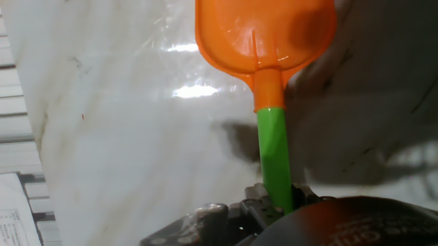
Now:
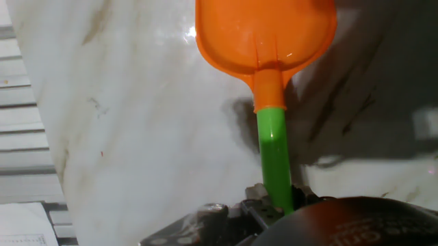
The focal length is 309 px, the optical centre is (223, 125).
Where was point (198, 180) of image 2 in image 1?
[182, 141]
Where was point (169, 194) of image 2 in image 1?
[152, 157]
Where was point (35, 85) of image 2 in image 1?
[15, 44]
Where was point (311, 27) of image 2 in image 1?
out of view
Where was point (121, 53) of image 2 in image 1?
[104, 9]
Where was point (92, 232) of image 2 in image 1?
[71, 205]
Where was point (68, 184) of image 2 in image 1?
[46, 152]
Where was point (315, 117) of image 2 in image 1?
hidden
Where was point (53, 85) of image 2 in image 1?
[34, 44]
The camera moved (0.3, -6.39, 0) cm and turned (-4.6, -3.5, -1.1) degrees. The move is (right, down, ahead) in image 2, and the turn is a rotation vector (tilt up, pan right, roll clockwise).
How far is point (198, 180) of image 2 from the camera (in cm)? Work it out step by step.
Match in image 1: (182, 141)
Lens distortion: small
Corrected for the turn = (182, 141) rotated by (4.6, 3.5, 1.1) degrees = (201, 116)
Disparity in y = 116 - 180 = -64 px
Pixels from centre = 116 - 125 = -9 px
Depth = (focal length * move down - pixels from centre * move ahead) / disparity = (309 * (-6.39) - (-9) * 0) / (-64) = (-1974.51 - 0) / (-64) = -1974.51 / (-64) = 30.9 cm
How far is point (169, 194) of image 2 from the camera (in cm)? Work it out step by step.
Match in image 1: (152, 157)
Lens distortion: small
Corrected for the turn = (152, 157) rotated by (4.6, 3.5, 1.1) degrees = (172, 131)
Disparity in y = 131 - 194 = -63 px
Pixels from centre = 131 - 125 = 6 px
Depth = (focal length * move down - pixels from centre * move ahead) / disparity = (309 * (-6.39) - 6 * 0) / (-63) = (-1974.51 - 0) / (-63) = -1974.51 / (-63) = 31.3 cm
